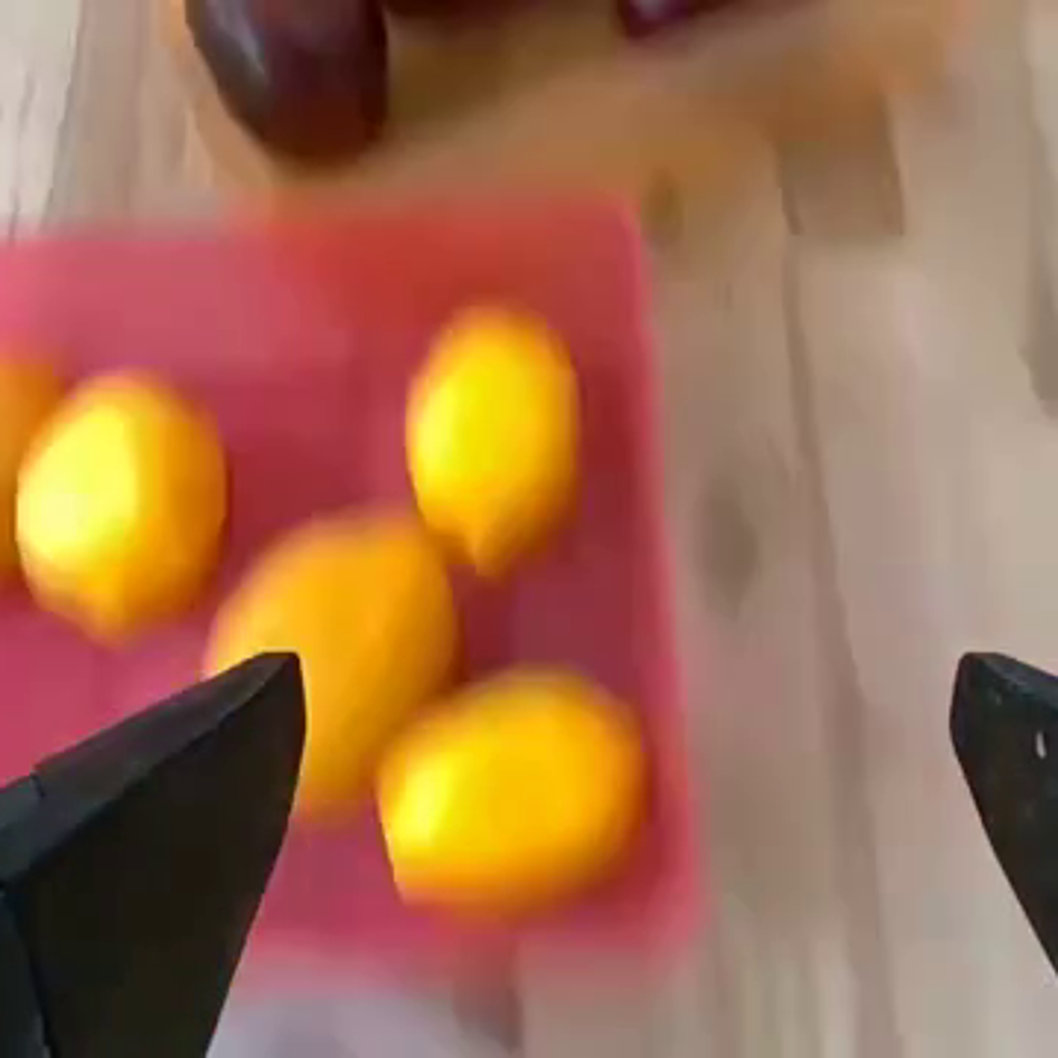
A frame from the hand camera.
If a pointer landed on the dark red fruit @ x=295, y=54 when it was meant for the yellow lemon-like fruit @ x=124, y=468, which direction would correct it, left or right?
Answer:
Left
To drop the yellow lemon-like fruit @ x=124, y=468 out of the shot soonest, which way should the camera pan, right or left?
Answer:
Right
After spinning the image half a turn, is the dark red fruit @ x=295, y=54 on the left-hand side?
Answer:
No
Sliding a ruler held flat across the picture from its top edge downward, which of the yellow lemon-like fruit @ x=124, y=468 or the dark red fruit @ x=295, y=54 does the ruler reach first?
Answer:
The dark red fruit
